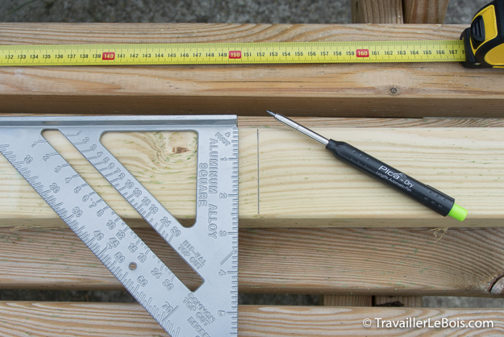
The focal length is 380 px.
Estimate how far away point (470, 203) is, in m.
0.255
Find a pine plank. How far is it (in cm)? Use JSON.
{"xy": [397, 301], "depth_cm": 30.5}
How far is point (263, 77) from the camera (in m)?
0.296
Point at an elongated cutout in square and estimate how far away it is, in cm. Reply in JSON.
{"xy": [124, 209], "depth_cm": 25.5}
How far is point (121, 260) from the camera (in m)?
0.248
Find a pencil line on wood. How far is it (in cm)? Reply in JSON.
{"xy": [258, 175], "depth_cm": 26.2}
